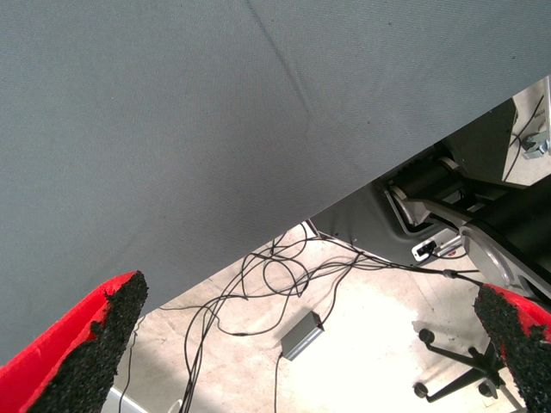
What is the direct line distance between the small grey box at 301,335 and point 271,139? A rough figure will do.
About 53 inches.
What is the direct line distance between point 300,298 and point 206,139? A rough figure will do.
About 51 inches.
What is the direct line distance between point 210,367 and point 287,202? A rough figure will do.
About 59 inches.
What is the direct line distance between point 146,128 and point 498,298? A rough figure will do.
About 8 inches.
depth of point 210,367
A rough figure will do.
60 inches or so.
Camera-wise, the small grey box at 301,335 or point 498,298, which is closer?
Should be point 498,298.
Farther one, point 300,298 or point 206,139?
Point 300,298 lies farther out.
